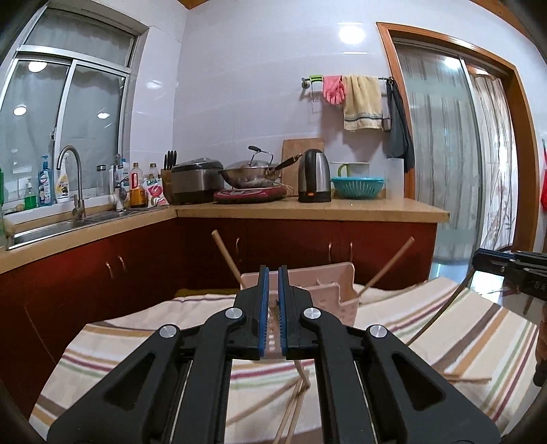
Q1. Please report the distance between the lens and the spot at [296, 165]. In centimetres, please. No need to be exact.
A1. I'd estimate 119 centimetres.

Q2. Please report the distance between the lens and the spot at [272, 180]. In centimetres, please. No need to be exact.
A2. The depth is 104 centimetres.

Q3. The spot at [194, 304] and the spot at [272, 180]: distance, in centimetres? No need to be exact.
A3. Estimated: 72 centimetres.

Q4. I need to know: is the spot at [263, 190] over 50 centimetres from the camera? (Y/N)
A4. Y

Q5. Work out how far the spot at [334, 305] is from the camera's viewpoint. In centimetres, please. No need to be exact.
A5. It's 28 centimetres away.

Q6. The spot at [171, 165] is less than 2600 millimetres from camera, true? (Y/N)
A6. Y

